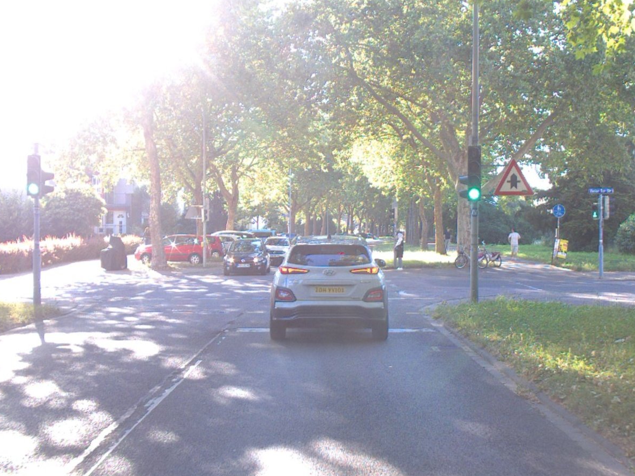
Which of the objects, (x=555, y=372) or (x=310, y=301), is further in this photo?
(x=310, y=301)

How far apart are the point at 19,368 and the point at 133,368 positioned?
4.56ft

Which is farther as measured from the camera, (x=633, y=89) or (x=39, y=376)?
(x=633, y=89)

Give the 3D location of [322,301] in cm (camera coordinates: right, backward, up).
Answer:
(7, -1240, -86)

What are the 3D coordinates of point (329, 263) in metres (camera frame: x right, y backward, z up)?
(0.17, -12.51, -0.36)

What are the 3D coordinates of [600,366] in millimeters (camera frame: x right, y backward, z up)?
(3061, -9290, -1326)

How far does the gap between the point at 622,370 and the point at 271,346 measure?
17.3ft

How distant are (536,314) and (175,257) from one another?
107 feet

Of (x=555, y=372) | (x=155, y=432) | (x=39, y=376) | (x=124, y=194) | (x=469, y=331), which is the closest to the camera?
(x=155, y=432)

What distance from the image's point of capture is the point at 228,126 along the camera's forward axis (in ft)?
159

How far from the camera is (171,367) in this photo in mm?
10289

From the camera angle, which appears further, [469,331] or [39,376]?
[469,331]

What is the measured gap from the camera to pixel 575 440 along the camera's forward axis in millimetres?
6680

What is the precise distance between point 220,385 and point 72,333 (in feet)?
20.4

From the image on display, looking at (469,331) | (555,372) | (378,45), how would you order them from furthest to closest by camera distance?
(378,45) → (469,331) → (555,372)

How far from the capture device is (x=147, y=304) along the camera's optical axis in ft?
67.6

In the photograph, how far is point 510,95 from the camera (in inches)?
1281

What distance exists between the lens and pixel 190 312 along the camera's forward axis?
18.2m

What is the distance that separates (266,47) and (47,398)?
93.9 ft

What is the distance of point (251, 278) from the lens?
32.2 metres

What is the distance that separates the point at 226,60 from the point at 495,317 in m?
28.8

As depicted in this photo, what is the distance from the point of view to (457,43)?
103 feet

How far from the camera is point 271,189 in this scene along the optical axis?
66766mm
